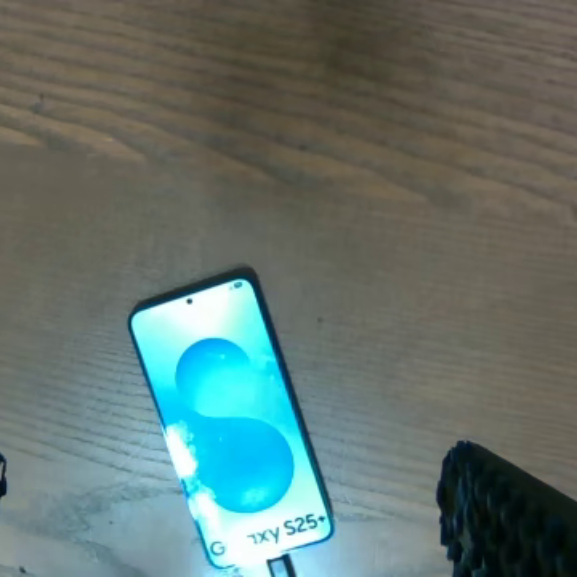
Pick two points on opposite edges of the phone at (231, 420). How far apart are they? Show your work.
Actual size ≈ 7.6 cm
Edges: (167, 441), (295, 400)
Size in the image = sqrt((295 - 167)^2 + (441 - 400)^2) = 134 px
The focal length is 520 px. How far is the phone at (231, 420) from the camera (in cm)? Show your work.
Distance = focal length * actual size / size in the image = 520 * 7.6 / 134 = 29.5 cm
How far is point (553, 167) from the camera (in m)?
0.29
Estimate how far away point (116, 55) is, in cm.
29.4
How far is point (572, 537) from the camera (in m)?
0.06
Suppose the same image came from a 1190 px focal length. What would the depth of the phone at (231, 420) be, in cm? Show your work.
Distance = focal length * actual size / size in the image = 1190 * 7.6 / 134 = 67.5 cm
